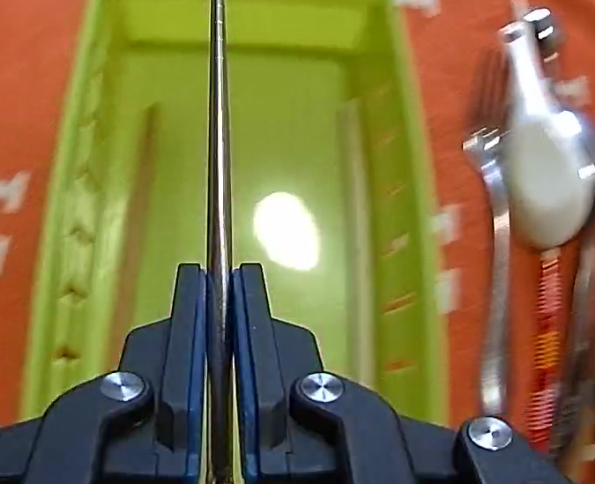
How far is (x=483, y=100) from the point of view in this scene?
9.58 inches

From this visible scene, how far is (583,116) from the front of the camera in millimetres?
251

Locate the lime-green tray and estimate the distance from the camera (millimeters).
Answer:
[405,113], 182 millimeters

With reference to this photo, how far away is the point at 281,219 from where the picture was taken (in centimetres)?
20.9

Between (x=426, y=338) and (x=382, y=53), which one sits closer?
(x=426, y=338)

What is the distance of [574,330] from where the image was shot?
0.690 feet

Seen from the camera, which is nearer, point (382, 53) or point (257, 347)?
point (257, 347)

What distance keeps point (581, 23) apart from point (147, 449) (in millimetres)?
319

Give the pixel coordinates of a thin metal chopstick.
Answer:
(218, 95)

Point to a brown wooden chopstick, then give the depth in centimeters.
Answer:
[143, 166], 20.5 centimeters

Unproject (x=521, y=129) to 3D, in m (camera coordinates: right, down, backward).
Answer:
(0.100, -0.045, -0.223)

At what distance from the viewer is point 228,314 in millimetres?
113

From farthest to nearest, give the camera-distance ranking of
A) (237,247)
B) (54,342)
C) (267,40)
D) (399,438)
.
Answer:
(267,40)
(237,247)
(54,342)
(399,438)

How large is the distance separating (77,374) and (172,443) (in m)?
0.107

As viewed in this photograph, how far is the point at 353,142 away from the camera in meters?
0.221

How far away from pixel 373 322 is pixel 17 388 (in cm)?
13.0

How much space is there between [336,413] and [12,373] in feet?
0.475

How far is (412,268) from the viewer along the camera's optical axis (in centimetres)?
17.2

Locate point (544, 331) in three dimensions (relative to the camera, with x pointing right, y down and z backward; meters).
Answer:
(0.105, 0.041, -0.212)

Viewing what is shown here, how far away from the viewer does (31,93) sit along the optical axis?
8.18 inches
